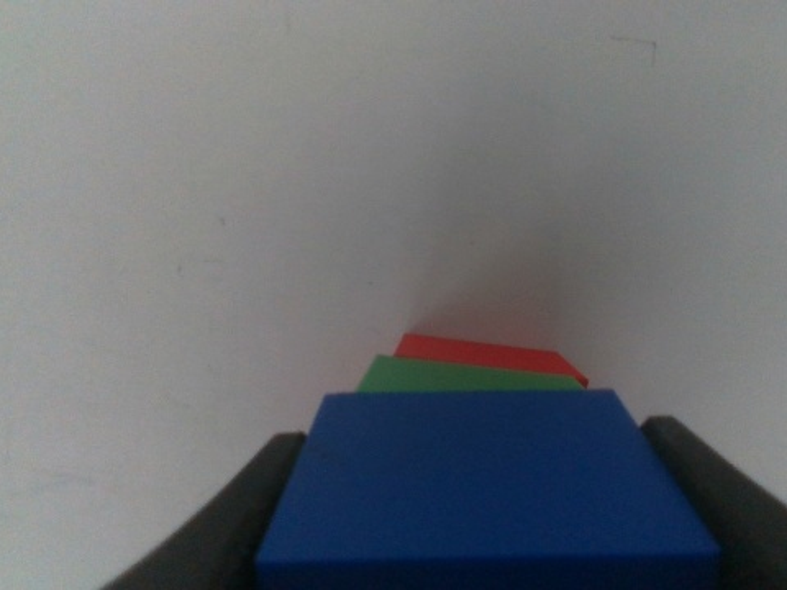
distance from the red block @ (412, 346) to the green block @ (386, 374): 3 centimeters.
